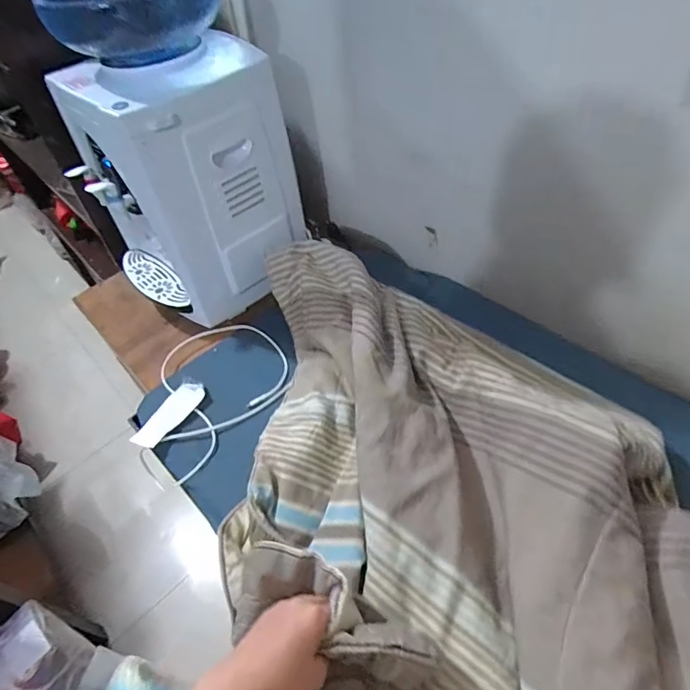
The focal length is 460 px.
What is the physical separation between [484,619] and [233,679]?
261mm

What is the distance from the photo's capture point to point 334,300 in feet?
2.671

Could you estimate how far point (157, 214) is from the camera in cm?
76.5

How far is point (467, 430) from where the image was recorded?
2.225 ft

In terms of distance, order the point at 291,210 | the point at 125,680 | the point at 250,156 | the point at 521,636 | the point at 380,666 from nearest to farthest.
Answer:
the point at 380,666, the point at 521,636, the point at 250,156, the point at 291,210, the point at 125,680

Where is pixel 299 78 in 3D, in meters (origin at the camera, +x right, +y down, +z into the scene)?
(-0.089, -0.524, 0.913)

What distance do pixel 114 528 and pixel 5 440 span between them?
0.456 m

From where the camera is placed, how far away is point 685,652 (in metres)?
0.461

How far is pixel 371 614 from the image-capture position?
0.499 m

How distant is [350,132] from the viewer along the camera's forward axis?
0.883m

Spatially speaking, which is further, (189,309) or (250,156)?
(189,309)

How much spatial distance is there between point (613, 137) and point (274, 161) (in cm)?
53.2

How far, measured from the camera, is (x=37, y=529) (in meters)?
1.474

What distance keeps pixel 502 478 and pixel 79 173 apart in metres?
0.840

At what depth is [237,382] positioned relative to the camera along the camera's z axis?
0.822m

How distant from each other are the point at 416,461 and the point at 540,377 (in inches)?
10.07

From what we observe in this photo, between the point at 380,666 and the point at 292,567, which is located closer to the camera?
the point at 380,666

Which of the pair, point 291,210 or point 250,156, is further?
point 291,210

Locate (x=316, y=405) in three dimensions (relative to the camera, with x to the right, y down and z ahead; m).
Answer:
(-0.044, 0.093, 0.712)

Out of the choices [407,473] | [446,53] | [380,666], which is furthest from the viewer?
[446,53]

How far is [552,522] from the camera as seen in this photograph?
51.2 cm

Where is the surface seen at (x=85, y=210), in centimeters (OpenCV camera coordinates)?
(-59.5, -30.9, 106.4)

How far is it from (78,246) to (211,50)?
1.251 m
